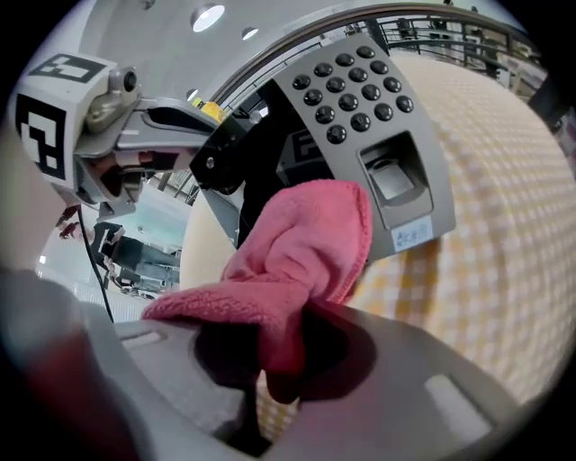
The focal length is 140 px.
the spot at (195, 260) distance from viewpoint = 375 mm
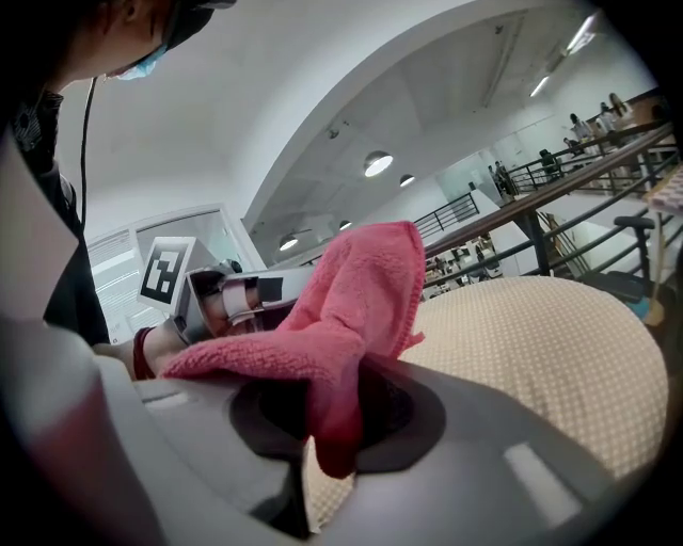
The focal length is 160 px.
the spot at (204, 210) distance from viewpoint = 1444 mm
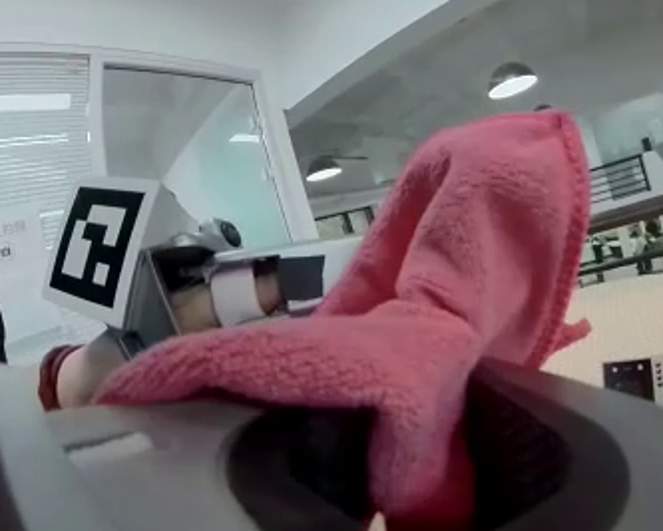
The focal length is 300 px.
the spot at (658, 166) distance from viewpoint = 3385 mm
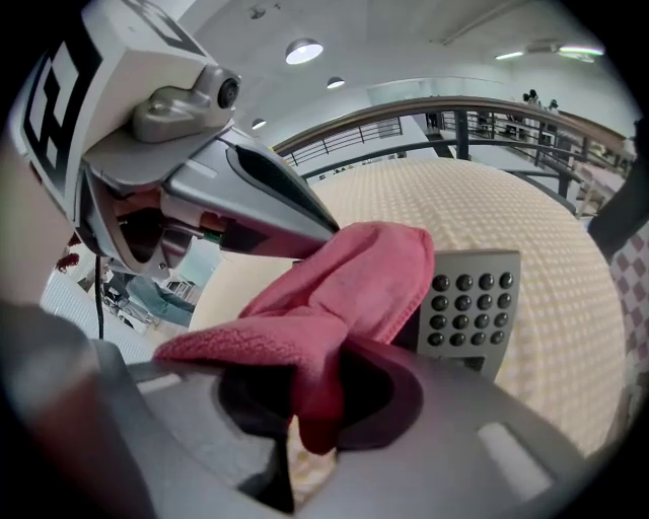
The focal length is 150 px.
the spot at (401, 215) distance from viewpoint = 281 mm
